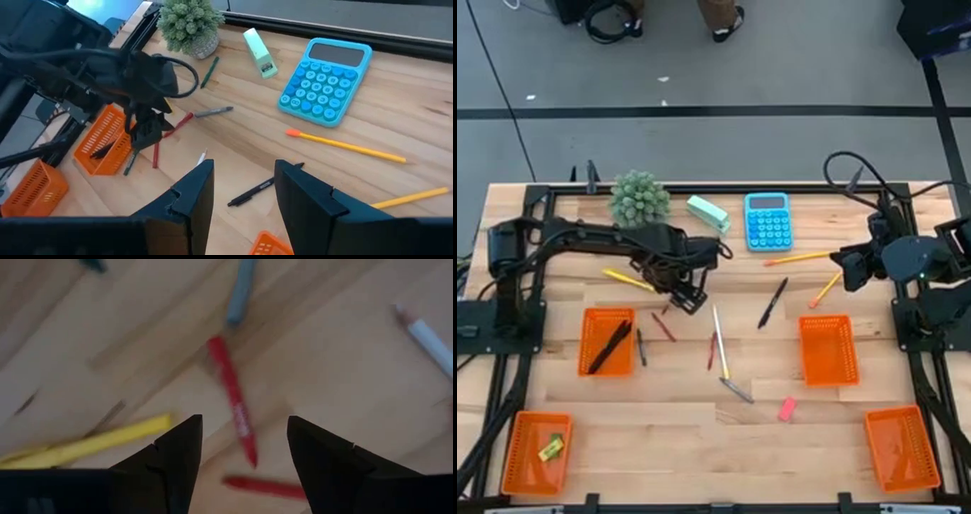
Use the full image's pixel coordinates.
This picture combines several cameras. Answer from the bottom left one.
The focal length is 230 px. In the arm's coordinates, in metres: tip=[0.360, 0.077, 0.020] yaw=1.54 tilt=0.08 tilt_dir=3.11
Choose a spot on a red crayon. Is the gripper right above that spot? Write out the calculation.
Red crayon: pixel (233, 397)
Going straight down, the gripper lands at: (244, 408)
Offset right in the picture ≈ -0.007 m
Offset up in the picture ≈ 0.007 m
Picture right, in the arm's axes = (cos(yaw), sin(yaw)) = (cos(1.54), sin(1.54)) = (0.031, 1.000)
Picture up, in the arm's axes = (-sin(yaw), cos(yaw)) = (-1.000, 0.031)
Move = offset right × picture right + offset up × picture up = -0.007 × (0.031, 1.000) + 0.007 × (-1.000, 0.031) = (-0.007, -0.007) m
Goal = tip + move = (0.360, 0.077) + (-0.007, -0.007) = (0.353, 0.070) m
Distance to move = √((-0.007)² + (-0.007)²) = 0.010 m
Lined up (within 0.02 m)? 0.010 < 0.02, so yes
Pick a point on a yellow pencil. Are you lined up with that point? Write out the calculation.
Yellow pencil: pixel (88, 444)
Going straight down, the gripper lands at: (244, 408)
Offset right in the picture ≈ -0.096 m
Offset up in the picture ≈ -0.023 m
Picture right, in the arm's axes = (cos(yaw), sin(yaw)) = (cos(1.54), sin(1.54)) = (0.031, 1.000)
Picture up, in the arm's axes = (-sin(yaw), cos(yaw)) = (-1.000, 0.031)
Move = offset right × picture right + offset up × picture up = -0.096 × (0.031, 1.000) + (-0.023) × (-1.000, 0.031) = (0.020, -0.097) m
Goal = tip + move = (0.360, 0.077) + (0.020, -0.097) = (0.380, -0.020) m
Distance to move = √(0.020² + (-0.097)²) = 0.099 m
Lined up (within 0.02 m)? 0.099 ≥ 0.02, so no
